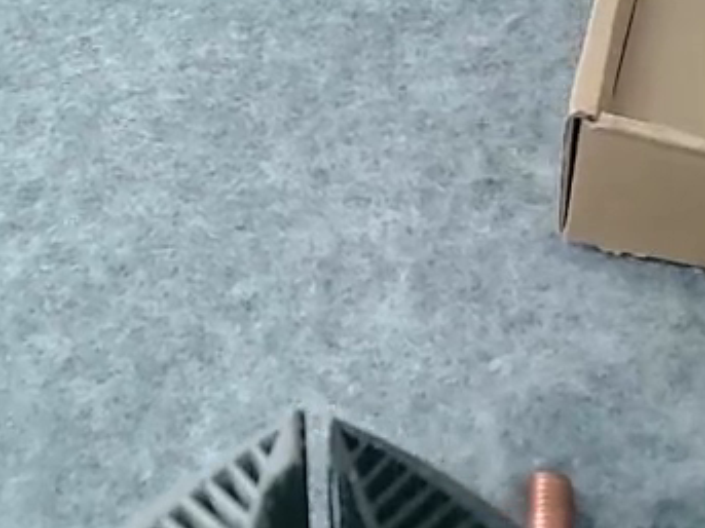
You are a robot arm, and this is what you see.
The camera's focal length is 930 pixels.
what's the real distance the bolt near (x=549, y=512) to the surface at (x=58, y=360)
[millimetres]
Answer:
~119 mm.
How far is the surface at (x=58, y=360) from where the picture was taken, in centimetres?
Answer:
~22.2 cm.
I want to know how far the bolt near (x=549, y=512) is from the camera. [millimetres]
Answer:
~175 mm.
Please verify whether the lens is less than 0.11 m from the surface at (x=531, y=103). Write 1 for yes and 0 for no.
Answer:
0
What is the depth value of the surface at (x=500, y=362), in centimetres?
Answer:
~20.2 cm.
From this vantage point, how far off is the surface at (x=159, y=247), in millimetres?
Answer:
~237 mm.
